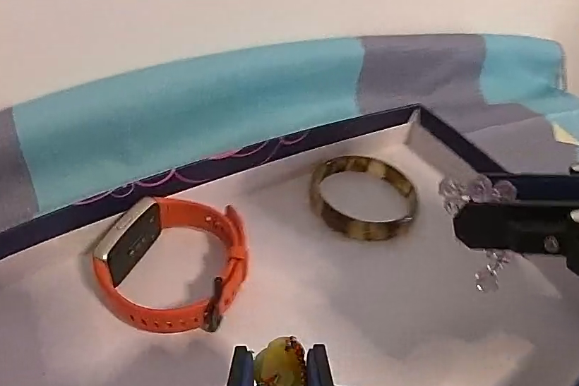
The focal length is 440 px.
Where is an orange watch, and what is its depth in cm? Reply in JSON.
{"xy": [125, 243], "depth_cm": 18.3}
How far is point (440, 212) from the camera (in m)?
0.24
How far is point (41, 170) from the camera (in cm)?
23.3
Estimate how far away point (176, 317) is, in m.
0.17
